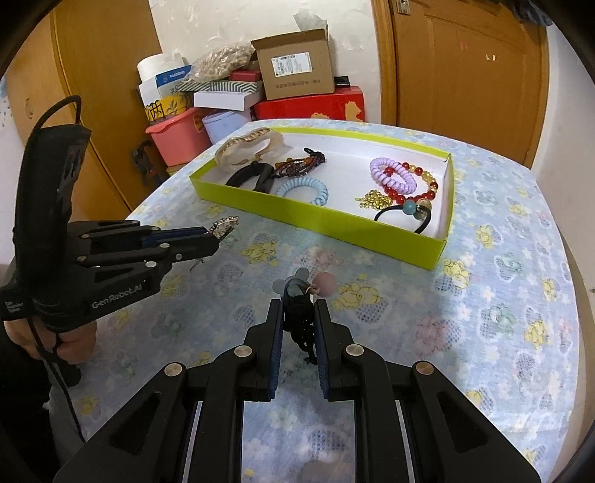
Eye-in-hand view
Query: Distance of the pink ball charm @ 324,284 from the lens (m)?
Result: approximately 0.135 meters
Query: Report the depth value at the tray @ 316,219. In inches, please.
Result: approximately 7.2 inches
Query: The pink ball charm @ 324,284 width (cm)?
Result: approximately 1.5 centimeters
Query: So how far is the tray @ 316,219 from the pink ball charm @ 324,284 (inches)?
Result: approximately 2.5 inches
